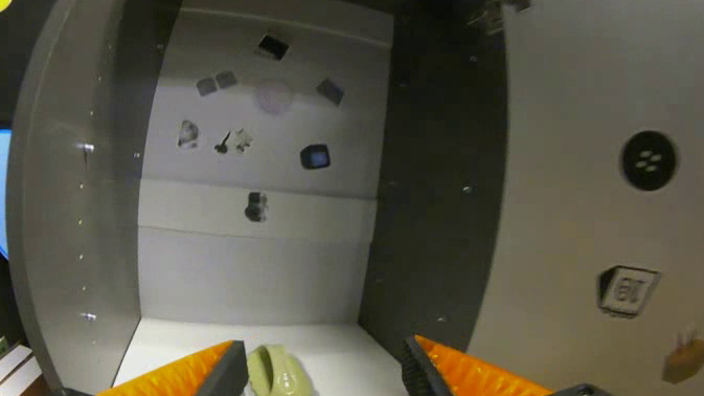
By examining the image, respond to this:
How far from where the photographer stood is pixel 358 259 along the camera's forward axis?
530mm

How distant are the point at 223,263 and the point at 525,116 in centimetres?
42.9

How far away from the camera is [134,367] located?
0.890 feet

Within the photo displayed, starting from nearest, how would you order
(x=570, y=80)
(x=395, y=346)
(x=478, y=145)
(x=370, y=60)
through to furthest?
(x=570, y=80)
(x=478, y=145)
(x=395, y=346)
(x=370, y=60)

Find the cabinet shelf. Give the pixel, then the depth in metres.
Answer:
[348,388], 0.321 metres

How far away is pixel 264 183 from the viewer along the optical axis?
46.2 cm

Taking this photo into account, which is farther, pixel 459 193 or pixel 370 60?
pixel 370 60

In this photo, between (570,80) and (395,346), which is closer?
(570,80)

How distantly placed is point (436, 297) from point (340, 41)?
0.438 meters

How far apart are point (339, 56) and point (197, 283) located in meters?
0.448

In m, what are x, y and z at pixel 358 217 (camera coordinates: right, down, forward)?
(0.010, 0.034, 0.518)

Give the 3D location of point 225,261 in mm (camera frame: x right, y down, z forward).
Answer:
(-180, 105, 448)

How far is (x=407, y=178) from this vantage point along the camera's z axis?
0.447 metres

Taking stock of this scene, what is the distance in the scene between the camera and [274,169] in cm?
46.7

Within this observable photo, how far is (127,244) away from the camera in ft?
1.121

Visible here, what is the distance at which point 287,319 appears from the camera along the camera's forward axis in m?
0.496

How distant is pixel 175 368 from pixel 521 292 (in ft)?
0.822

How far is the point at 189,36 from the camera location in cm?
39.2
